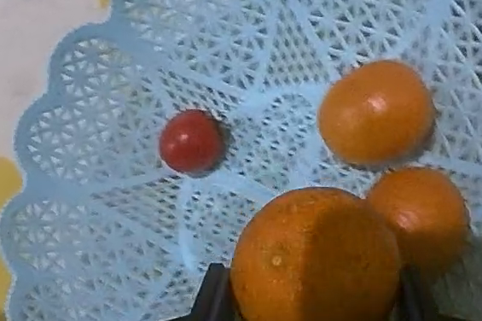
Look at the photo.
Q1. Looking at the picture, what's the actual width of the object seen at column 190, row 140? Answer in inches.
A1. 1.1 inches.

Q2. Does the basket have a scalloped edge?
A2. Yes, it's wavy.

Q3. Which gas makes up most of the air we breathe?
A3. Nitrogen

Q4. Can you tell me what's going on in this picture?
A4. A gripper is at a large orange fruit in a pale blue lattice basket, with two smaller orange fruits and a small round red one nearby.

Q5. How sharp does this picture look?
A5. It looks fairly soft and grainy, like a low-resolution camera image.

